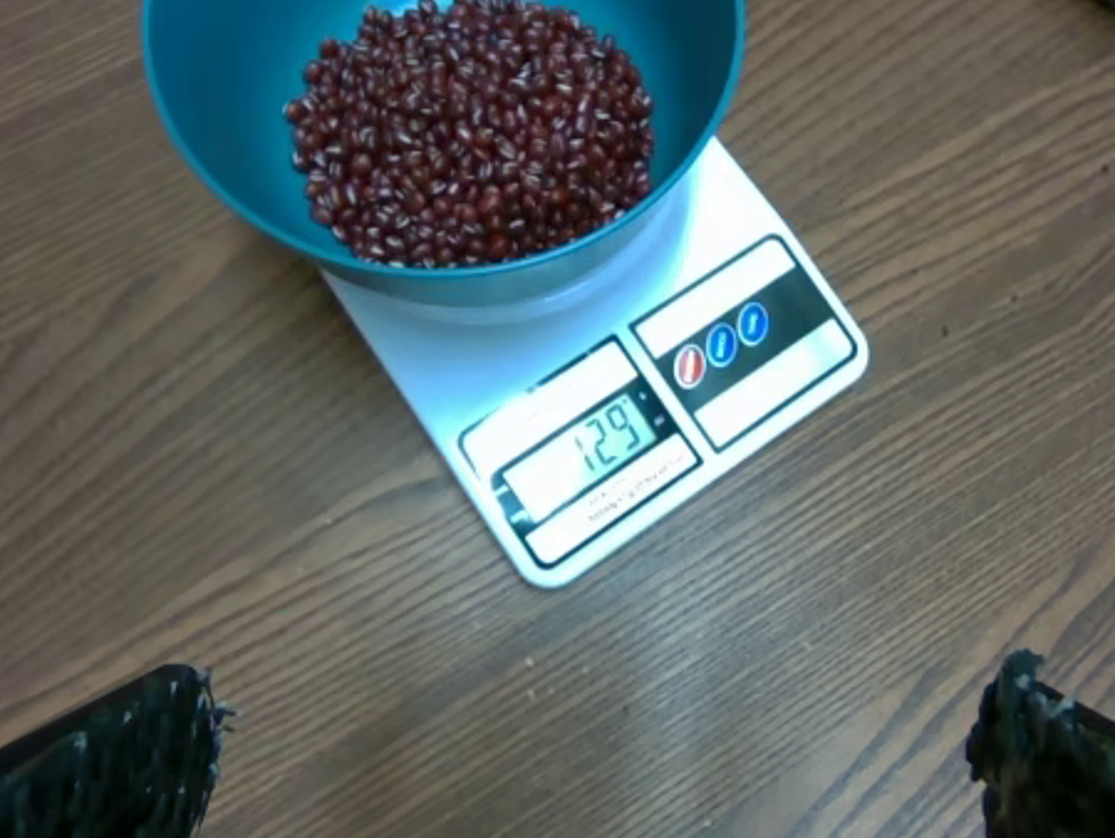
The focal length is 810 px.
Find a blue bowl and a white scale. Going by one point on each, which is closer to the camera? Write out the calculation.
Blue bowl: at (234, 30), depth ~ 24.8 cm
White scale: at (595, 392), depth ~ 28.4 cm
Compare the depths: 24.8 < 28.4
Closer to the camera: blue bowl
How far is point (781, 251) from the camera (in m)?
0.30
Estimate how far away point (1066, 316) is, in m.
0.32
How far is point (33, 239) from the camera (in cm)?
31.1
